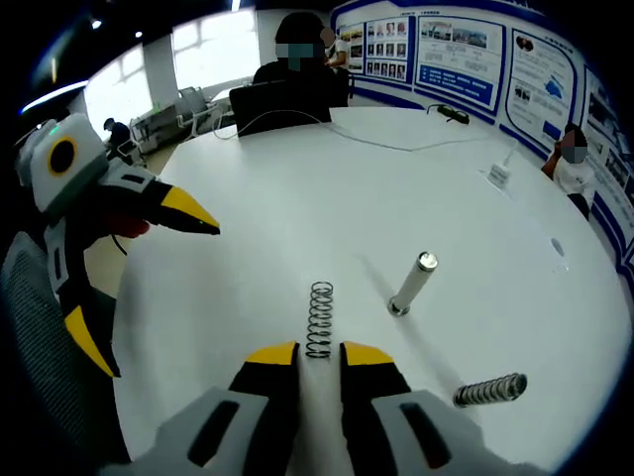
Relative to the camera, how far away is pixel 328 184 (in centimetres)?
24.8

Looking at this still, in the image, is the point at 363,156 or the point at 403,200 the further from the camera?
the point at 363,156

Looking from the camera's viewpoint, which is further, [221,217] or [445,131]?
[445,131]

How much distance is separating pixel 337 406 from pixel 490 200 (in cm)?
32.9

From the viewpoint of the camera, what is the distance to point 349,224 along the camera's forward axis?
0.200 meters

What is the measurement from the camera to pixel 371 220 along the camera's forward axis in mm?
204

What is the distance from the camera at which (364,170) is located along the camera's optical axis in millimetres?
273

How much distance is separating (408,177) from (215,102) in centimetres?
185.3

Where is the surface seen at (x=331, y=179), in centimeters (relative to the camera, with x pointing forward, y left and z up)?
(25.5, -1.4, 8.2)

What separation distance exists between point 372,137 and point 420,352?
1.258ft

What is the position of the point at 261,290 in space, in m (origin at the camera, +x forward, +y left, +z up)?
(0.154, 0.046, -0.035)

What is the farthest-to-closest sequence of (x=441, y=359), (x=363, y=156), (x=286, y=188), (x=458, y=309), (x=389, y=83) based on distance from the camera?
(x=389, y=83)
(x=363, y=156)
(x=286, y=188)
(x=458, y=309)
(x=441, y=359)

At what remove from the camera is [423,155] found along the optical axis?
322 mm

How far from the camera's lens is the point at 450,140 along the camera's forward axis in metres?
0.407

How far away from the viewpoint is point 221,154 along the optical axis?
343mm

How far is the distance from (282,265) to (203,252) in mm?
84

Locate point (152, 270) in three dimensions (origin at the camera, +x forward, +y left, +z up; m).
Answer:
(0.165, 0.176, -0.026)

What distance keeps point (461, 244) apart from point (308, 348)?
0.575ft

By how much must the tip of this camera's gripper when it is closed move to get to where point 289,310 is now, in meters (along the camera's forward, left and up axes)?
(0.017, 0.026, 0.015)

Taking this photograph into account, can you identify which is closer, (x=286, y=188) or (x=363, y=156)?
(x=286, y=188)

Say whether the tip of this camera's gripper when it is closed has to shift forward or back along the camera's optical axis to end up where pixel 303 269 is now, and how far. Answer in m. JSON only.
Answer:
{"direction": "forward", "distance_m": 0.041}

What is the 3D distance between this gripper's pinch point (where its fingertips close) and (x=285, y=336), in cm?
2.8

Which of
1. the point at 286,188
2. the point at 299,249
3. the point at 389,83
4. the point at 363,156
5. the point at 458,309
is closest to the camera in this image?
the point at 458,309

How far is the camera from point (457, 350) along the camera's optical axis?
0.113m

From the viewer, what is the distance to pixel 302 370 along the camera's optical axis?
0.114 m

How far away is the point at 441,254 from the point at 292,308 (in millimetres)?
141

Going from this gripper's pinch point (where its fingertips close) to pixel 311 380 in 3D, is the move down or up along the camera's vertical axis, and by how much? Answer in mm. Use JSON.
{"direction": "down", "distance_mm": 22}
